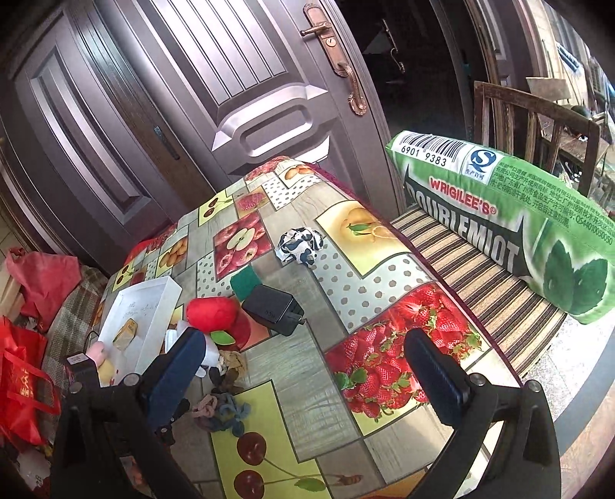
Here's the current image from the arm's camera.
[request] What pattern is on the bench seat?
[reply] The seat has dark and light stripes.
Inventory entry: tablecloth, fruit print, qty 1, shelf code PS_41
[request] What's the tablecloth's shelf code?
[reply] PS_41
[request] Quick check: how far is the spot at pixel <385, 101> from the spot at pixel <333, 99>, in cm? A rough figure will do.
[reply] 155 cm
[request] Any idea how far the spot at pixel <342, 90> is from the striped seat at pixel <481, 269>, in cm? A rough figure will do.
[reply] 84 cm
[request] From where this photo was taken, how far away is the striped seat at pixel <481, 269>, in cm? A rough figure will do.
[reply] 39 cm
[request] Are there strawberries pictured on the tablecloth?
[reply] Yes, the tablecloth shows a bunch of red strawberries.
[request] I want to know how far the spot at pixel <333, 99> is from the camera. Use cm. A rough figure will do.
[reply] 80 cm
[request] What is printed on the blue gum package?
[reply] The package is green, with Wrigley's Doublemint branding.
